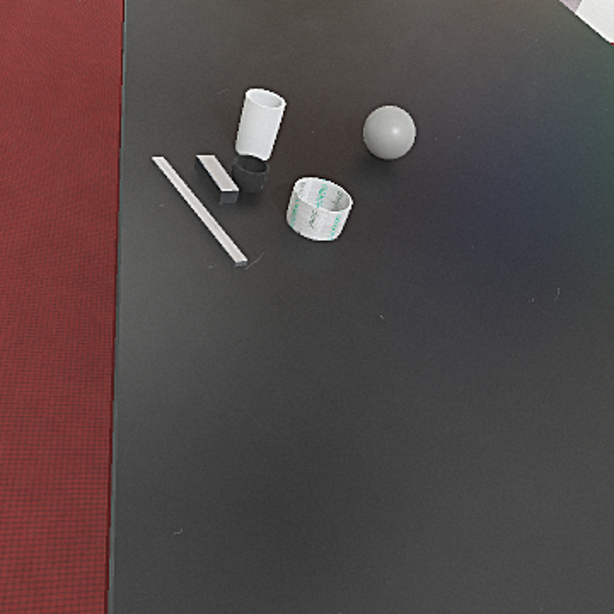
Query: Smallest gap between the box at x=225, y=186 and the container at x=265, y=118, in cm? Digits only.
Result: 4.5
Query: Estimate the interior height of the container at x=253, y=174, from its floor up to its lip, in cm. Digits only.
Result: 1.7
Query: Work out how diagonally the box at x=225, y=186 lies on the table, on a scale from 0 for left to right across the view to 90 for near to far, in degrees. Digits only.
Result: 61
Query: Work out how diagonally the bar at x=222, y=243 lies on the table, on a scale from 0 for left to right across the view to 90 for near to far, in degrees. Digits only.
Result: 56
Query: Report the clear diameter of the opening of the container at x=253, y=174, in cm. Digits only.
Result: 2.8
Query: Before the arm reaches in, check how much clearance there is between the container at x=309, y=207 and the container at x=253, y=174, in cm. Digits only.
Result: 3.2
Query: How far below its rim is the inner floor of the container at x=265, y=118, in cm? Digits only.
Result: 4.8
